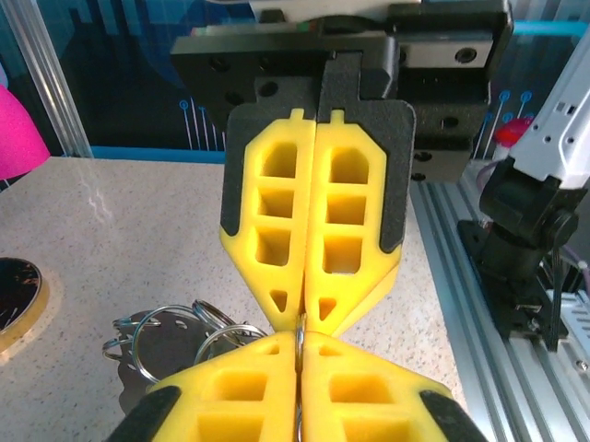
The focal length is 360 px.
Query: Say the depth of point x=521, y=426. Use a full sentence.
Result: Measured from the camera, point x=521, y=426 is 31.0 cm away.
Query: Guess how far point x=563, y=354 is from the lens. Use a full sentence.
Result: Along the camera's viewing axis, point x=563, y=354 is 36.2 cm out.
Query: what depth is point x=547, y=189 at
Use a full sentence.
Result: The depth of point x=547, y=189 is 34.2 cm.
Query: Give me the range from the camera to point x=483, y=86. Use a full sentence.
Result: The range from the camera to point x=483, y=86 is 11.7 cm.
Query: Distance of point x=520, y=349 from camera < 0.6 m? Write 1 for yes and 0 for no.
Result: 1
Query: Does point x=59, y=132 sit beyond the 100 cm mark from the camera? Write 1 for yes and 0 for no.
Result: 0
